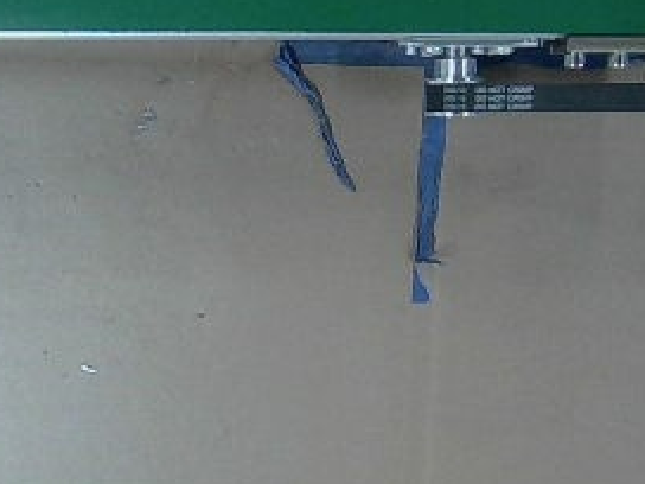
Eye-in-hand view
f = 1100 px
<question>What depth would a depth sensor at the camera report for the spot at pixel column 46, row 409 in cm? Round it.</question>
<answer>47 centimeters.</answer>
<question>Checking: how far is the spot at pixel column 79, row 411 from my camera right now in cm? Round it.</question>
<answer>47 centimeters.</answer>
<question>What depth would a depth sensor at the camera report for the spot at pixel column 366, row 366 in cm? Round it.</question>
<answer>47 centimeters.</answer>
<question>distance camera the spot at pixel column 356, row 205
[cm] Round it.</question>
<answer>46 centimeters.</answer>
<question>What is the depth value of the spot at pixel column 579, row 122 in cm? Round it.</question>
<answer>46 centimeters.</answer>
